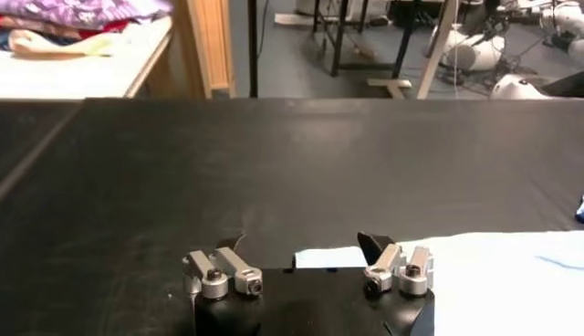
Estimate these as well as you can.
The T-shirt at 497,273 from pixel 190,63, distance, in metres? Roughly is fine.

0.89

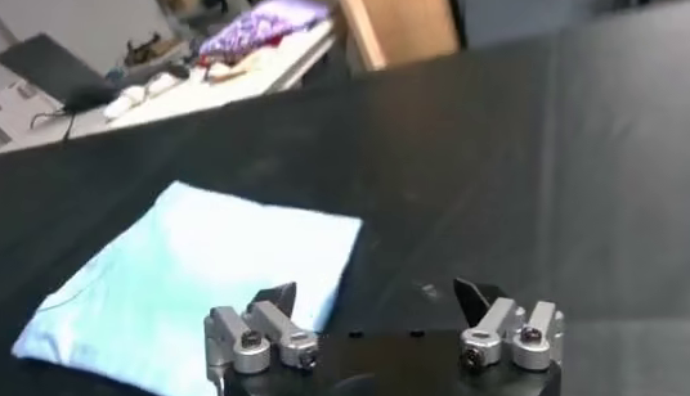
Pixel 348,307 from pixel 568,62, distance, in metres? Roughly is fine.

0.39

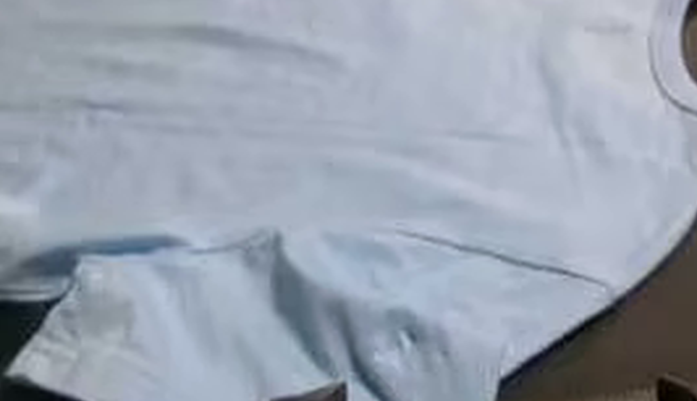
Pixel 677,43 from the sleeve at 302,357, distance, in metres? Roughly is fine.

0.28

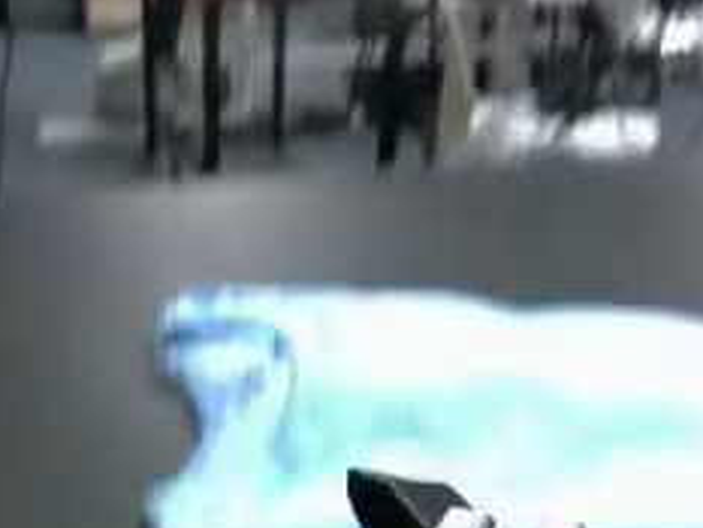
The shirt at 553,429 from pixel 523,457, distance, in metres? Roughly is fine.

0.02

